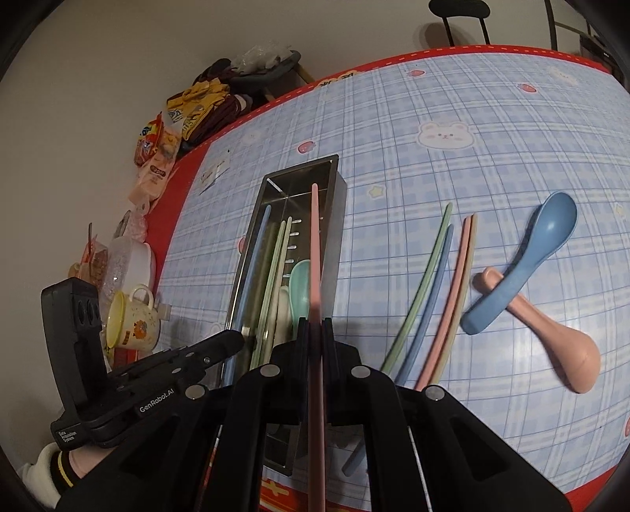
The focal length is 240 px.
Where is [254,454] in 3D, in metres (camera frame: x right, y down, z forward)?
(-0.014, 0.046, 0.044)

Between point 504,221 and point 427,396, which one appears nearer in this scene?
point 427,396

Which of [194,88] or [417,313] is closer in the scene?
[417,313]

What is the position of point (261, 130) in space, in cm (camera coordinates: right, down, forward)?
(-10.2, -25.4, 41.4)

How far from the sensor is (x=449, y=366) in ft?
0.476

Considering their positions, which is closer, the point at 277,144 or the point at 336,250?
the point at 336,250

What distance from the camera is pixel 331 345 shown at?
96mm

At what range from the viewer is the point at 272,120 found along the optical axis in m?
0.412

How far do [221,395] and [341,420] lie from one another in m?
0.041

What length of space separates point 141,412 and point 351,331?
167 mm

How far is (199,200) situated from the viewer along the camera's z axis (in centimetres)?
43.1

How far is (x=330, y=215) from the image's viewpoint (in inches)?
7.82

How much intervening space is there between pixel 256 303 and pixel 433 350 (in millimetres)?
174

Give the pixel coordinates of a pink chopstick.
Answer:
(315, 252)

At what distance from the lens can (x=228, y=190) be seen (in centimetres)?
38.2

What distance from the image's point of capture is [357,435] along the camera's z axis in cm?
15.6

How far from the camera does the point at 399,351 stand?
0.167 metres

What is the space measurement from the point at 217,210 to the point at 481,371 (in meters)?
0.407
